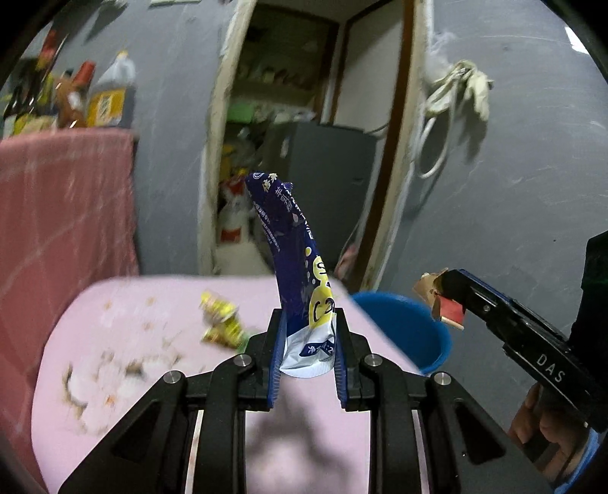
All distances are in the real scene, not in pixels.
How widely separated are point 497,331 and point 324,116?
2.019 m

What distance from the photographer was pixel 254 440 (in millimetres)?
143

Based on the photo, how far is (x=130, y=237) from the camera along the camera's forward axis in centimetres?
48.9

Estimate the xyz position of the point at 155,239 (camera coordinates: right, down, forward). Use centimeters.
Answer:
(-46.7, -5.1, 62.3)

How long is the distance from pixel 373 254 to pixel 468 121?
0.713 meters

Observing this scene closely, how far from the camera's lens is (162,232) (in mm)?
624

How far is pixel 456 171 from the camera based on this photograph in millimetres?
712

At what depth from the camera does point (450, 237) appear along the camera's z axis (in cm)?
76.8

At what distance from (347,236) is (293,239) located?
1240 mm

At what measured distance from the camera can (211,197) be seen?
65.5 cm

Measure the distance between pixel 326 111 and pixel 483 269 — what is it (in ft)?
5.540

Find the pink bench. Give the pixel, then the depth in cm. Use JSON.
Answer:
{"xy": [160, 304], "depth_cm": 27.1}

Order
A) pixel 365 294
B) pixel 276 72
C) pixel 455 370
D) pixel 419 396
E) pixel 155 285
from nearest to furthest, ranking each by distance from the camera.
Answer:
pixel 419 396
pixel 155 285
pixel 365 294
pixel 455 370
pixel 276 72

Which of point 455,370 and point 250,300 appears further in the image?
point 455,370

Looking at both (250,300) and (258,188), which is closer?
(258,188)

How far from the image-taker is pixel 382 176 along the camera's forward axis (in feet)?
3.042

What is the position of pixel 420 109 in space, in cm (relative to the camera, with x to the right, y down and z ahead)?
(45.8, -58.2, 70.7)

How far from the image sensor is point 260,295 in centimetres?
34.2
